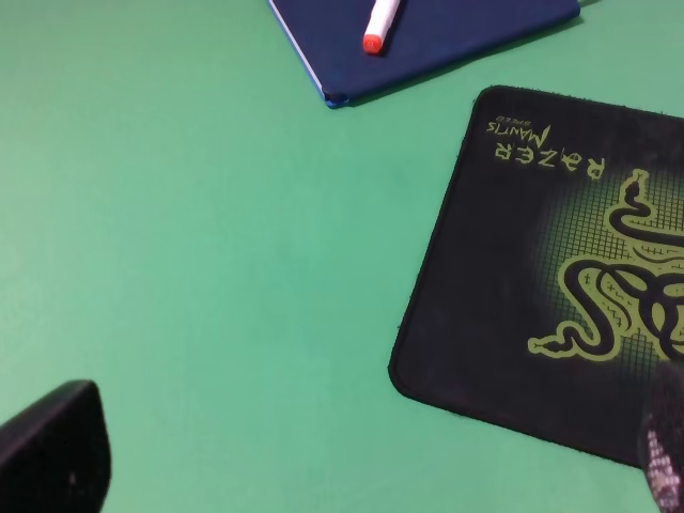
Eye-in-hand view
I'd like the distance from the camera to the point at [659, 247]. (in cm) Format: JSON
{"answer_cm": 40}

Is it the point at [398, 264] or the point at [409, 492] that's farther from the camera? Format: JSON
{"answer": "point at [398, 264]"}

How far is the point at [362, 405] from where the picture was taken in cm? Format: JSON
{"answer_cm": 37}

